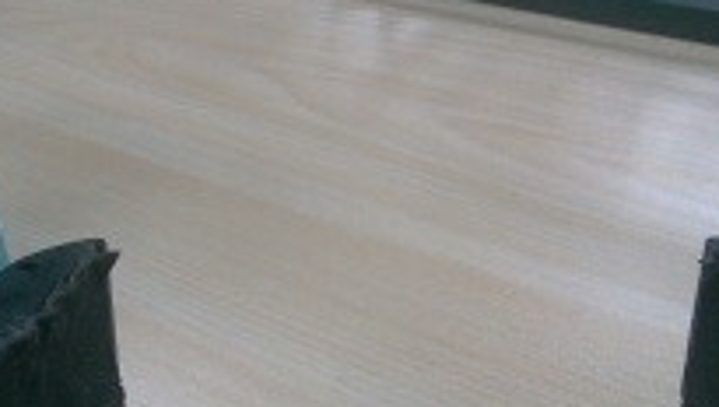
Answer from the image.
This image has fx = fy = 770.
**Is pixel (268, 275) more than 9 cm from where the picture was taken? Reply YES or NO.**
YES

**Which has more distance from the camera: pixel (194, 310) or pixel (117, 391)?**
pixel (194, 310)

**Work out whether pixel (341, 335) or pixel (159, 233) is the more distant one.**
pixel (159, 233)

**Estimate the true distance between pixel (341, 335) and pixel (268, 275). No need to be exact.**
roughly 3 cm

